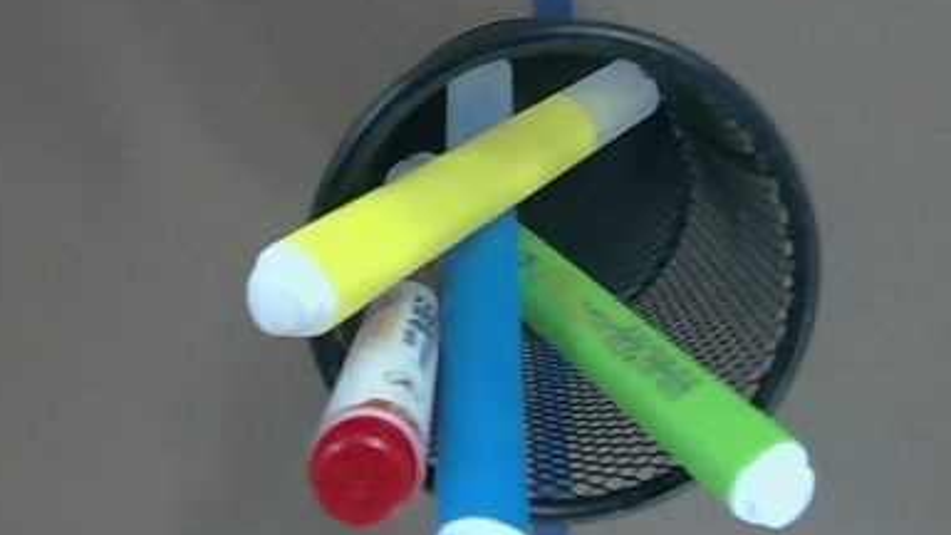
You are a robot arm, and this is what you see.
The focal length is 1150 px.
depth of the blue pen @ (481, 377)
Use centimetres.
20.0 cm
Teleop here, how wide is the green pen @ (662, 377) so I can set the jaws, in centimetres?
1.5 cm
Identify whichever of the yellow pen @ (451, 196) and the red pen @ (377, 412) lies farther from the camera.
The yellow pen
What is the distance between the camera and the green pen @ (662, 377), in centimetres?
20.2 cm
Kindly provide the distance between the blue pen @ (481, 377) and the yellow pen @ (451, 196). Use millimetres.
32 mm
